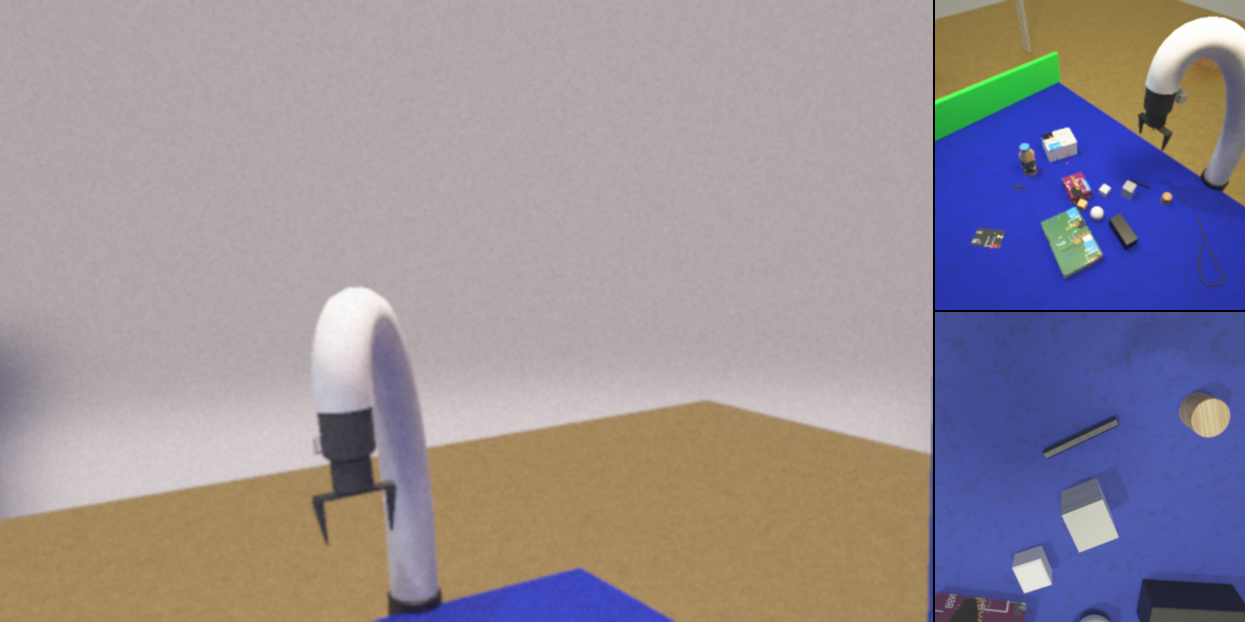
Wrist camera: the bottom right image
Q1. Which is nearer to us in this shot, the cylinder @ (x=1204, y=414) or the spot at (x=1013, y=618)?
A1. Closer: the cylinder @ (x=1204, y=414)

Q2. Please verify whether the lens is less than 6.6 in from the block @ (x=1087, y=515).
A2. No

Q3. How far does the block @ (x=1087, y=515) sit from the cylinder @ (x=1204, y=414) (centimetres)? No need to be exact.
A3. Somewhere around 12 cm.

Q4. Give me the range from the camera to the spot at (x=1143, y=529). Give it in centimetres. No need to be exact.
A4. It's about 35 cm away.

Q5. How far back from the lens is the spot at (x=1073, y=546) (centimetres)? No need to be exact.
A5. Close to 35 cm.

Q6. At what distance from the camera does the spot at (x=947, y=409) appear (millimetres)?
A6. It's roughly 299 mm from the lens.

